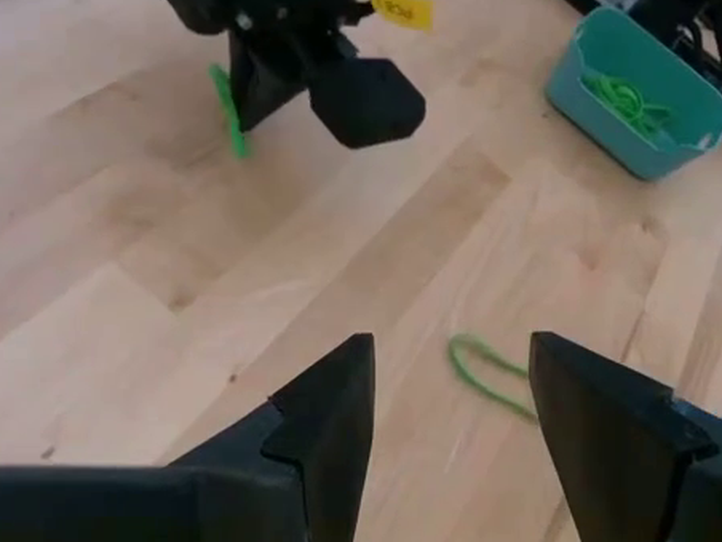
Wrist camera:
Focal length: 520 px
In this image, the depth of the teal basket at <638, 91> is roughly 47.1 centimeters.
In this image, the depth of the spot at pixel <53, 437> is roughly 24.2 centimeters.
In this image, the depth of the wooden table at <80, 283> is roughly 27.6 centimeters.
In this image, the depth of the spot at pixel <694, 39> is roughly 53.4 centimeters.
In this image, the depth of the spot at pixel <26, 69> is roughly 32.4 centimeters.
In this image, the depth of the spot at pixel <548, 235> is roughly 38.5 centimeters.
